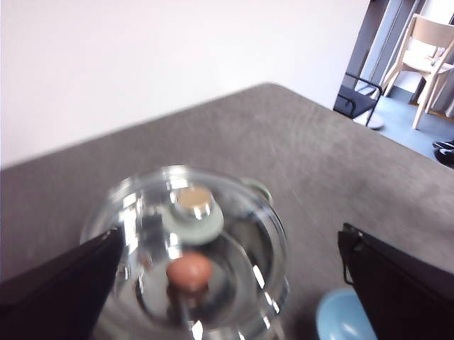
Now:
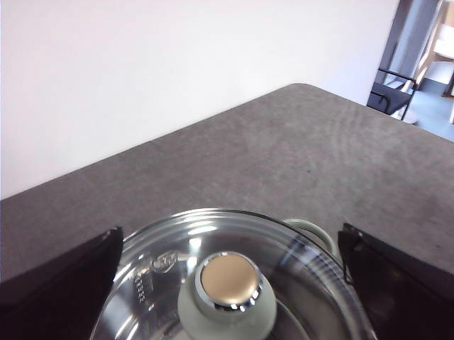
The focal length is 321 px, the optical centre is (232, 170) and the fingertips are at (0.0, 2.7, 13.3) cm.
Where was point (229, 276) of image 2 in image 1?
[194, 198]
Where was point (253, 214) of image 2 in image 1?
[216, 174]
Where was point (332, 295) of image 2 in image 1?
[262, 223]
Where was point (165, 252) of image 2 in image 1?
[154, 203]
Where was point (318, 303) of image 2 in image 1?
[252, 231]
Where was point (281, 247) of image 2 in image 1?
[232, 195]
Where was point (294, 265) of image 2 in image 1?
[239, 207]
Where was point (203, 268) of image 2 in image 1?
[179, 195]
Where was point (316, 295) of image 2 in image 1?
[251, 225]
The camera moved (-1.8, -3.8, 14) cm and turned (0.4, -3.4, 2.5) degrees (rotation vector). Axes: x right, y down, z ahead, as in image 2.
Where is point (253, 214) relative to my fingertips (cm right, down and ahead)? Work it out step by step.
In image 1: (216, 174)
Lens distortion: small
Corrected for the turn = (216, 174) rotated by (-0.4, 3.4, -2.5) degrees = (235, 177)
Shift in y = 177 - 214 = -37 px
Pixels from centre = 177 - 170 = 7 px
Depth = (focal length * move down - pixels from centre * move ahead) / shift = (321 * (-3.8) - 7 * 14) / (-37) = (-1219.8 - 98) / (-37) = -1317.8 / (-37) = 35.6 cm
Right of the camera = (x - centre x) * depth / focal length = (253 - 232) * 35.6 / 321 = 2.3 cm
Down from the camera = (y - centre y) * depth / focal length = (214 - 170) * 35.6 / 321 = 4.9 cm
From the fingertips = (right, down, depth) - fingertips = (2.3, 4.9, 35.6) - (0.0, 2.7, 13.3) = (2.3, 2.2, 22.3) cm
Would the fingertips close on that exact spot? no
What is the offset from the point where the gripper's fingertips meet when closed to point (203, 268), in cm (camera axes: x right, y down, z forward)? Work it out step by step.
In image 1: (179, 195)
Lens distortion: small
Corrected for the turn = (179, 195) rotated by (-0.4, 3.4, -2.5) degrees = (200, 199)
Shift in y = 199 - 268 = -69 px
Pixels from centre = 199 - 170 = 29 px
Depth = (focal length * move down - pixels from centre * move ahead) / shift = (321 * (-3.8) - 29 * 14) / (-69) = (-1219.8 - 406) / (-69) = -1625.8 / (-69) = 23.6 cm
Right of the camera = (x - centre x) * depth / focal length = (203 - 232) * 23.6 / 321 = -2.1 cm
Down from the camera = (y - centre y) * depth / focal length = (268 - 170) * 23.6 / 321 = 7.2 cm
From the fingertips = (right, down, depth) - fingertips = (-2.1, 7.2, 23.6) - (0.0, 2.7, 13.3) = (-2.1, 4.5, 10.3) cm
Would the fingertips close on that exact spot? no
